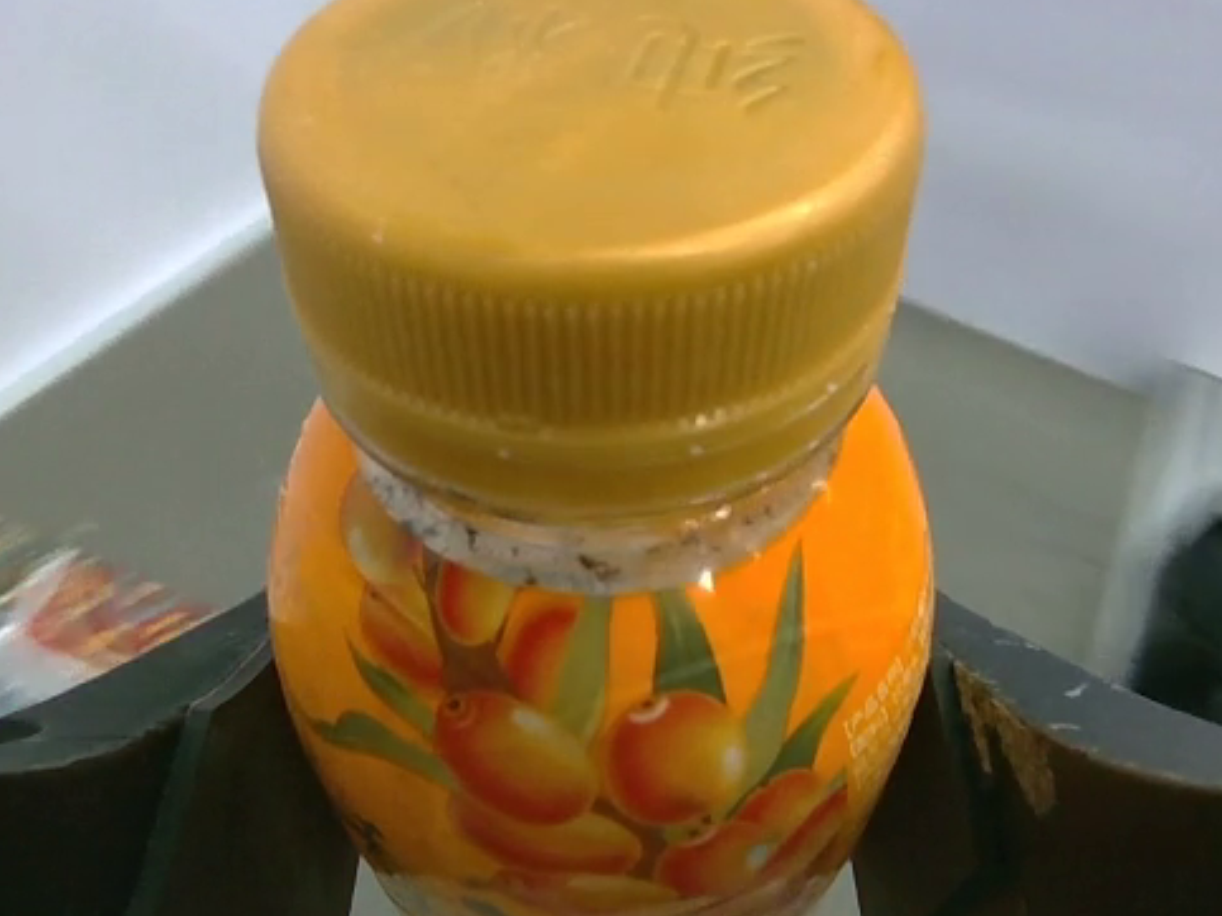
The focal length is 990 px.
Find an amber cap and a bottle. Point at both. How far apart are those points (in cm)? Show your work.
Amber cap: pixel (593, 173), depth ≈ 5.3 cm
Bottle: pixel (603, 557), depth ≈ 6.9 cm
Offset in the image plane ≈ 2.3 cm
Depth offset = 6.9 − 5.3 = 1.6 cm
Distance = √(offset in the image plane² + depth offset²) = √(2.3² + 1.6²) = 2.8 cm
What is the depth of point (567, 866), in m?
0.081
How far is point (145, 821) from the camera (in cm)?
7.0
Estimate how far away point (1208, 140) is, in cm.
69.0
